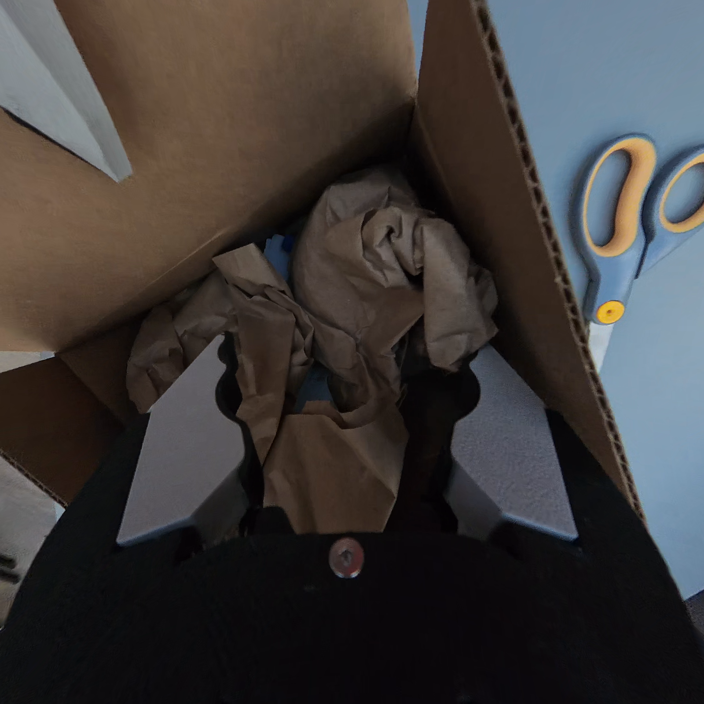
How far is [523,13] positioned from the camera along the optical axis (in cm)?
16.6

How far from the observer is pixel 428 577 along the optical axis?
4.8 cm

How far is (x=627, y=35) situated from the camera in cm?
16.4

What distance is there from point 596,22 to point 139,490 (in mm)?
297

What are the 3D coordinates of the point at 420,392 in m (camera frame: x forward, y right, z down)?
(0.172, 0.040, 0.024)

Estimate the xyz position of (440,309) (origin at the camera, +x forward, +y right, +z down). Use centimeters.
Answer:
(10.2, 3.1, -1.5)

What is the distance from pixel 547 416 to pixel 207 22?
132 mm

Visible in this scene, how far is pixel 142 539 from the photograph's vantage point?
0.057 metres

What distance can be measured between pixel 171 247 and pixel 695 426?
0.406m

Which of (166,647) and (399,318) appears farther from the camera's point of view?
(399,318)

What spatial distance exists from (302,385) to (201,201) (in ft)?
0.342

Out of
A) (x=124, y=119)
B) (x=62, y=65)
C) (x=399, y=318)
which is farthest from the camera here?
(x=399, y=318)

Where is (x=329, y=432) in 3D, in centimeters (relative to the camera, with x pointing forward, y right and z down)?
(14.0, -1.1, 3.8)

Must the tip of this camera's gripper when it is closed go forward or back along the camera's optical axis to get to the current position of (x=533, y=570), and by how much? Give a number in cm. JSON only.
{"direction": "back", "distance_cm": 10.2}

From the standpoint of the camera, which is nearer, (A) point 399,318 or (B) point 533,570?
(B) point 533,570

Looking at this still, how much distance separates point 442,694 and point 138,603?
0.045 meters

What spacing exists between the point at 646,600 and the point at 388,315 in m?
0.104

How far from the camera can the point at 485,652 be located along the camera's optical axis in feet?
0.133

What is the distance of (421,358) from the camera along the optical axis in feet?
0.457

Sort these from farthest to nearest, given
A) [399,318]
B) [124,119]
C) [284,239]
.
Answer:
[284,239] > [399,318] > [124,119]

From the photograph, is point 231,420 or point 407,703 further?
point 231,420

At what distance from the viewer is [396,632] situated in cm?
4.2

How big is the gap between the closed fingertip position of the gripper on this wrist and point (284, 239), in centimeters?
6.9

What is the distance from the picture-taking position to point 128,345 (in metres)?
0.205

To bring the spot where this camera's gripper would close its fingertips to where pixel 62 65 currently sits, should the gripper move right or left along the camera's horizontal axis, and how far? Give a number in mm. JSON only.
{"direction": "left", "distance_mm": 55}

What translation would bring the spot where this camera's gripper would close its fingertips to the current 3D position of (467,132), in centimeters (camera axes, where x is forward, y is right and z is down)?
(-8.5, 2.8, -3.8)

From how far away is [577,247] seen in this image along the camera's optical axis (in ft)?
0.676
